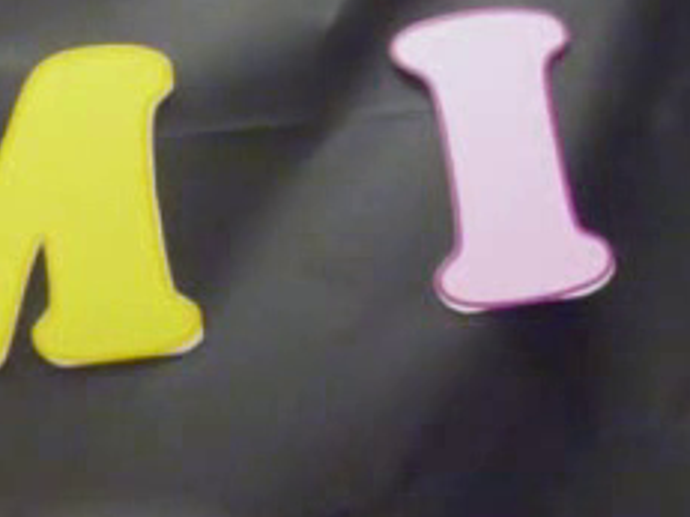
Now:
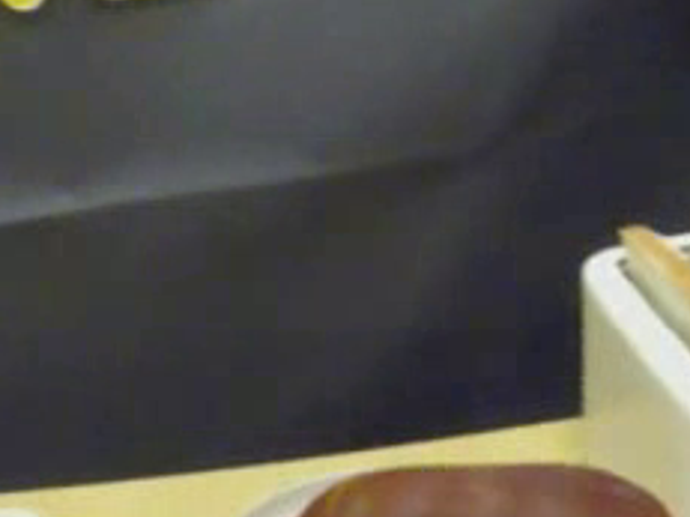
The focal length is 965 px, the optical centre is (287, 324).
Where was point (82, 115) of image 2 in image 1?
[32, 460]
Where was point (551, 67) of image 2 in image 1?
[430, 426]
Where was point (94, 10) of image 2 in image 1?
[47, 373]
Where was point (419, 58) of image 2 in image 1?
[318, 421]
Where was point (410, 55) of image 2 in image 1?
[310, 419]
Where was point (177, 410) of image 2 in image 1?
out of view
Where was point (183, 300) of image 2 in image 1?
out of view
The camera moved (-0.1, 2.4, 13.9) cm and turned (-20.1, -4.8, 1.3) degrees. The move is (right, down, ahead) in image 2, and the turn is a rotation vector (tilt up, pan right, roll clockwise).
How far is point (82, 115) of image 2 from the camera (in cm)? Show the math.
Same point in image 1: (32, 460)
Lens distortion: too large to triangulate
Estimated depth: about 70.0 cm
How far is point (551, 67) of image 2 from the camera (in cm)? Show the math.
Same point in image 1: (430, 426)
Lens distortion: too large to triangulate
Estimated depth: about 70.0 cm
